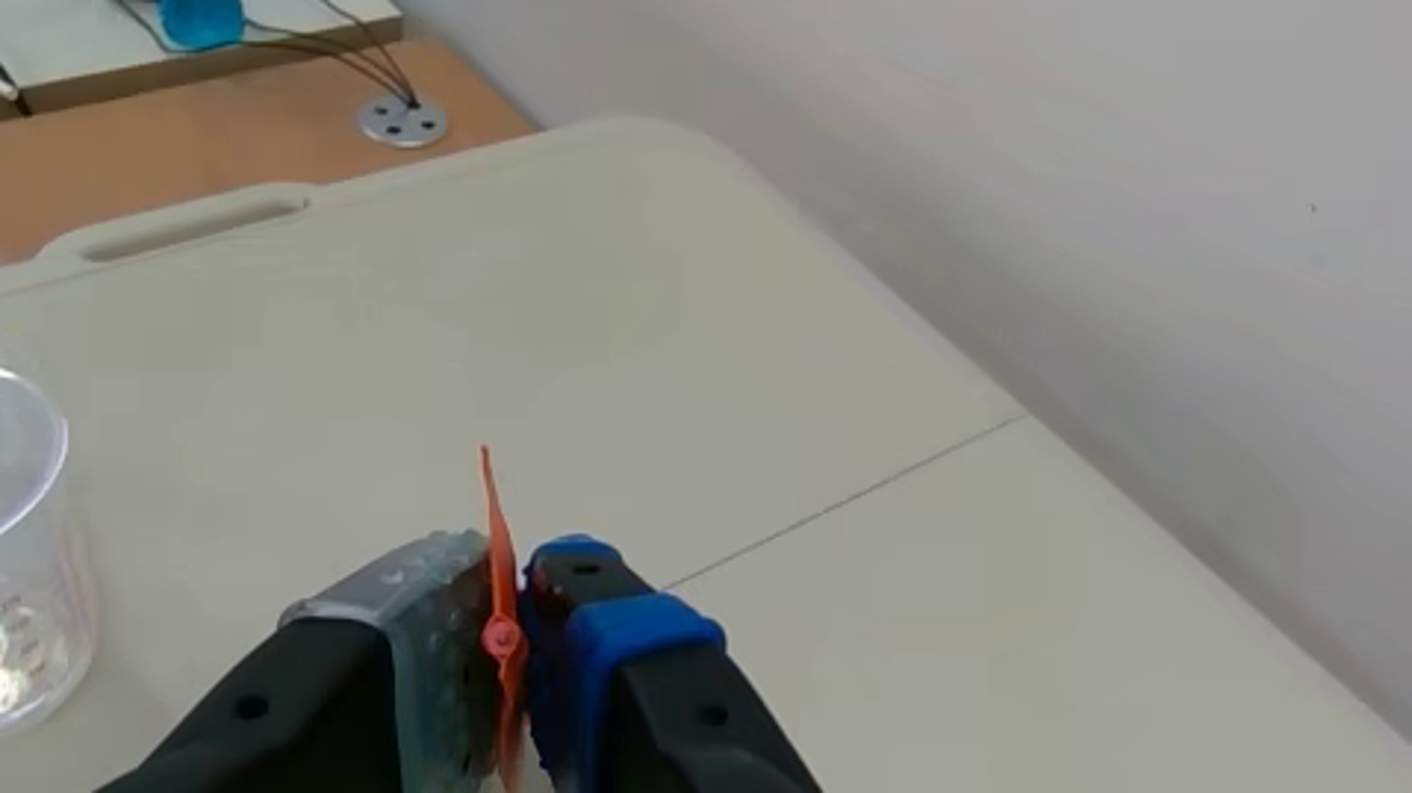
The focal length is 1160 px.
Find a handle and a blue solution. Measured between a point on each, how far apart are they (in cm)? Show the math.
Handle: at (122, 237), depth ≈ 51.1 cm
Blue solution: at (201, 7), depth ≈ 95.6 cm
Difference across the image ≈ 34.2 cm
Depth difference = 95.6 - 51.1 = 44.5 cm
Straight-line distance = √(difference across the image² + depth difference²) = √(34.2² + 44.5²) = 56.1 cm
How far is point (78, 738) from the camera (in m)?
0.358
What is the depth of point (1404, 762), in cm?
42.3
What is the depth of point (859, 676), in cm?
41.4
